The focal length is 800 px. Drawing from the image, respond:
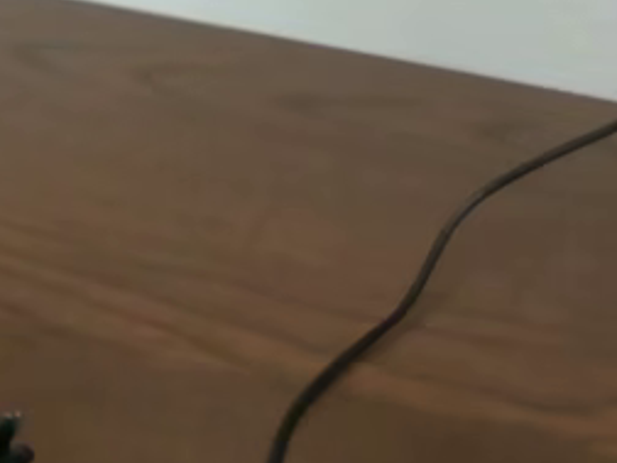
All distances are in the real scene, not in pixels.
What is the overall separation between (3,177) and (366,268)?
0.20 meters

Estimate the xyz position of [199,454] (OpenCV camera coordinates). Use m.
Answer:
(-0.039, 0.080, 0.299)

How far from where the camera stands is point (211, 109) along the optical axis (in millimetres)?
518

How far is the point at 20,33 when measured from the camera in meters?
0.59

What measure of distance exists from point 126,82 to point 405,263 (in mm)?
248

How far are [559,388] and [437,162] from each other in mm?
186

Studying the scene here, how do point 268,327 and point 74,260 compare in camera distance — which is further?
point 74,260

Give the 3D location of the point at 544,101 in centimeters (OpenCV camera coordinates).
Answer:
(17.7, -9.6, 57.5)

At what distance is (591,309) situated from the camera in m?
0.38

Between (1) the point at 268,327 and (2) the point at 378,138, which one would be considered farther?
(2) the point at 378,138

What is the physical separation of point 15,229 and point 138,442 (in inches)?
5.83

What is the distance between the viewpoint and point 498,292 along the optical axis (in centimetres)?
38.8

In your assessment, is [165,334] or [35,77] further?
[35,77]

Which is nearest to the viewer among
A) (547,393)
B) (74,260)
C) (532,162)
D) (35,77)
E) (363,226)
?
(547,393)

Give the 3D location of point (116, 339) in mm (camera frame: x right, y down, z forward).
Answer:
(-79, 44, 344)

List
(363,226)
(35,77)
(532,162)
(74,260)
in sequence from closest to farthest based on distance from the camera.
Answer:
(74,260) < (363,226) < (532,162) < (35,77)

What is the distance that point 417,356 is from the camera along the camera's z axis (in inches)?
13.69

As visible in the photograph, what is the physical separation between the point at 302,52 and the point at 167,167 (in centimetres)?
19.5

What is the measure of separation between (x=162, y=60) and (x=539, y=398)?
1.199 ft

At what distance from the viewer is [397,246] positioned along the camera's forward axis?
41.3 cm

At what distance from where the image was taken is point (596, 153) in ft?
1.69

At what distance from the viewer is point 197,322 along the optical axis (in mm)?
356

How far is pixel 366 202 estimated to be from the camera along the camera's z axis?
0.44 m
